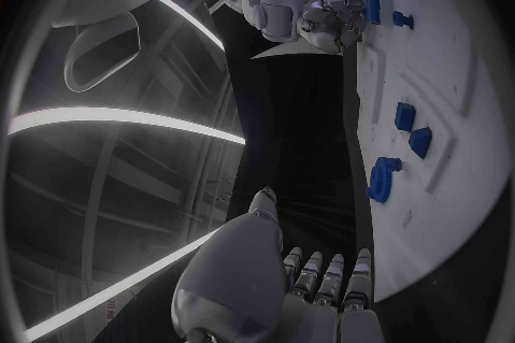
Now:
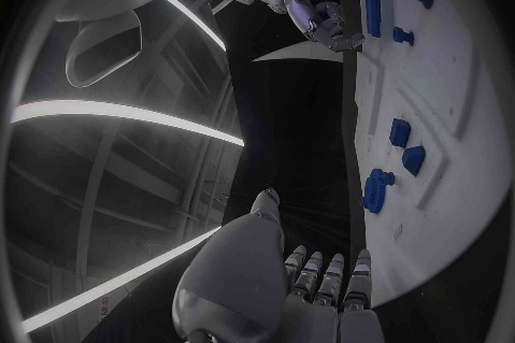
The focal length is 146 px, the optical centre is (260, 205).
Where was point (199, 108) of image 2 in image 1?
[199, 108]
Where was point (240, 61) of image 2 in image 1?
[238, 60]
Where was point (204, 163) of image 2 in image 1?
[206, 164]
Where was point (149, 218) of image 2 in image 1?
[153, 221]
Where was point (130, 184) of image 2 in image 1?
[133, 187]
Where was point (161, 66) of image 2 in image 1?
[160, 68]
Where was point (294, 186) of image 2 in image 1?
[296, 182]
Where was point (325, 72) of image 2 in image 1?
[324, 66]
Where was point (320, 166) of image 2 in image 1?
[323, 160]
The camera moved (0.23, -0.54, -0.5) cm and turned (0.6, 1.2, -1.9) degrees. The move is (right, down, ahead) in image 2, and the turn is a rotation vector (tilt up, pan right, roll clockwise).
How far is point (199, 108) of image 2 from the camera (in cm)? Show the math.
In image 1: (199, 108)
Lens distortion: too large to triangulate
Depth ≈ 213.9 cm
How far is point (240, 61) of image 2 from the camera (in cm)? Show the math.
In image 1: (238, 60)
Lens distortion: small
Without the rotation = (238, 60) rotated by (-0.6, -1.2, 1.9) degrees = (240, 62)
Disparity in y = 62 − 61 = 1 px, too small to triangulate
Depth ≈ 106.8 cm
